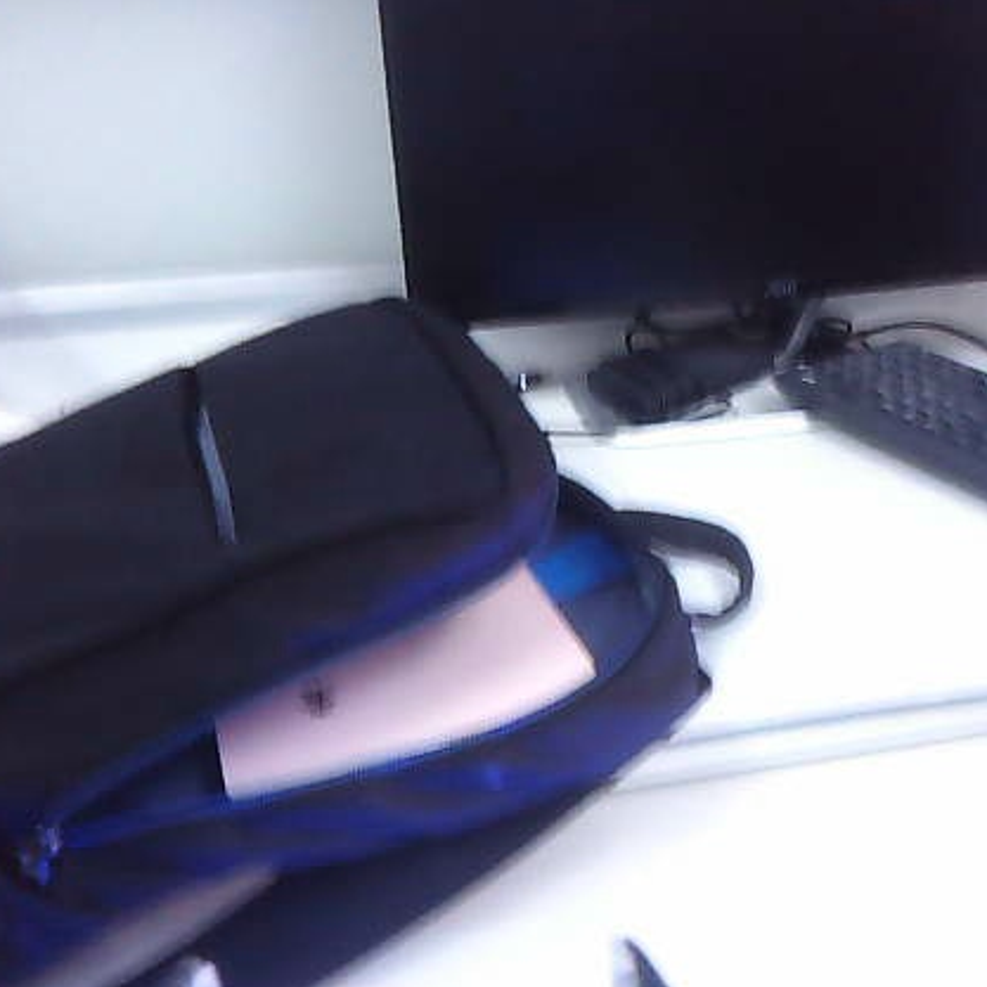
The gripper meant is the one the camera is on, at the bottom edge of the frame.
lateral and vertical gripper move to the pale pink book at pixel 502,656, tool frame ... left 0.1 cm, down 19.5 cm
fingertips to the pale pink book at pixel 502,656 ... 38.3 cm
